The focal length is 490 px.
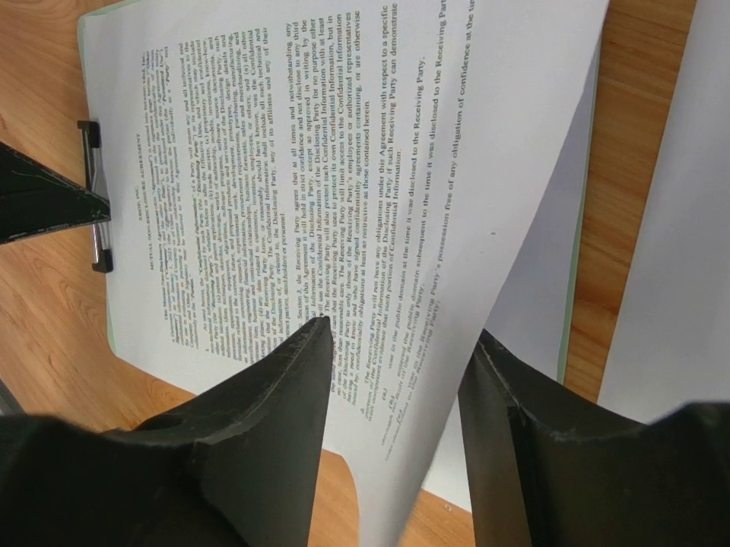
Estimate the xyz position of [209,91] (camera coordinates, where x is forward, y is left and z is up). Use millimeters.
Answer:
(255, 80, 94)

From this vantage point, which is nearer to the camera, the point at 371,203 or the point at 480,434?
the point at 480,434

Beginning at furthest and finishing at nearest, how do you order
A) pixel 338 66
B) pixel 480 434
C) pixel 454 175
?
1. pixel 338 66
2. pixel 454 175
3. pixel 480 434

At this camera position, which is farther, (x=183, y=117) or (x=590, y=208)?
(x=183, y=117)

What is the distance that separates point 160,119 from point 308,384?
22.7cm

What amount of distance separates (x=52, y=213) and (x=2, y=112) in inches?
7.34

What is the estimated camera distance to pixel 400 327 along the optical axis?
211 millimetres

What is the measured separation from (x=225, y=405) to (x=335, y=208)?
147mm

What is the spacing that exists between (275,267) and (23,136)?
0.923ft

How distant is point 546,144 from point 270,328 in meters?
0.16

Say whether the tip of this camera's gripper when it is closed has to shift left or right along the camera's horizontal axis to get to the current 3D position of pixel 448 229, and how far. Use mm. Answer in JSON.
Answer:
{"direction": "right", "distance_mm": 25}

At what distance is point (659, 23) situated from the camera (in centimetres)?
13.9

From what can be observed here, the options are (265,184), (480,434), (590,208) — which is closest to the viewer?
(480,434)

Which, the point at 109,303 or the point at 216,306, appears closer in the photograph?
the point at 216,306

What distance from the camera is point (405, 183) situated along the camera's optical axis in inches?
7.80

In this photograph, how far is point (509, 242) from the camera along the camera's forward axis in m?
0.18

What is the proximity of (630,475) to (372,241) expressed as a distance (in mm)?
172

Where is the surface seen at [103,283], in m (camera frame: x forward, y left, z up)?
(0.355, 0.184, -0.007)

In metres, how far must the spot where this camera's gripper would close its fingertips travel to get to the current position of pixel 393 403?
0.08

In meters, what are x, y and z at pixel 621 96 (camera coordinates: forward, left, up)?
(0.148, -0.081, 0.056)

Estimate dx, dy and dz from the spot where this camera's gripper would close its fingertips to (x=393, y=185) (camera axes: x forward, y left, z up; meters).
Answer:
(0.052, -0.004, 0.053)

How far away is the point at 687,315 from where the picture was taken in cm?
14.7

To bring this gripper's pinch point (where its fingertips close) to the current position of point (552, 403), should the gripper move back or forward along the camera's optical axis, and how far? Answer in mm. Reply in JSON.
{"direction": "back", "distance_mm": 70}

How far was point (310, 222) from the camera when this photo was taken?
0.755 feet

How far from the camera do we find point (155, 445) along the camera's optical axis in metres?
0.05

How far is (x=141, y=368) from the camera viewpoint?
34.3 centimetres

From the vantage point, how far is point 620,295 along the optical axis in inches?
6.22
